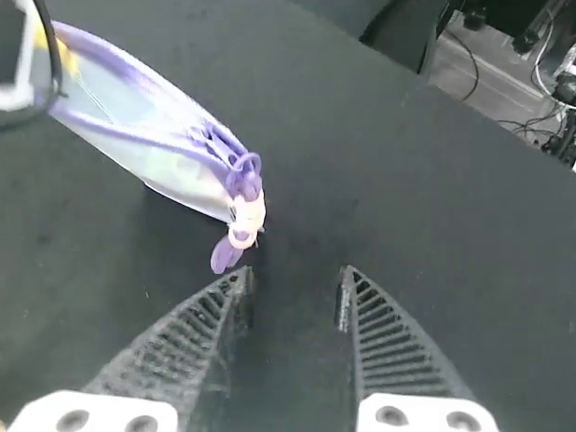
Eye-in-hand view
In this image, the depth of point (449, 344) is roughly 0.35m.
In this image, the depth of point (366, 111) is roughly 0.43m.
In this image, the depth of point (250, 79) is roughly 0.43m.
In this image, the depth of point (527, 329) is roughly 0.36m.
In this image, the depth of point (129, 288) is roughly 0.35m.
In this image, the depth of point (124, 25) is roughly 0.44m.
